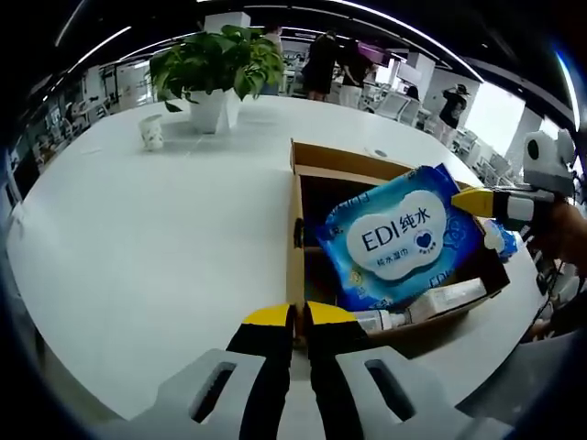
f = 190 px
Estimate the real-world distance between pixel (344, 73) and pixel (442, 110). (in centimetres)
195
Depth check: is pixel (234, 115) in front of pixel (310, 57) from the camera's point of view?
Yes.
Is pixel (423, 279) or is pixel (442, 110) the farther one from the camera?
pixel (442, 110)
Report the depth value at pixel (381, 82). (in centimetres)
299
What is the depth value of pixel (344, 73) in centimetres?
216
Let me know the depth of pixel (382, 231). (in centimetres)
17
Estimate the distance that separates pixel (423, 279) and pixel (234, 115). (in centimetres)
57
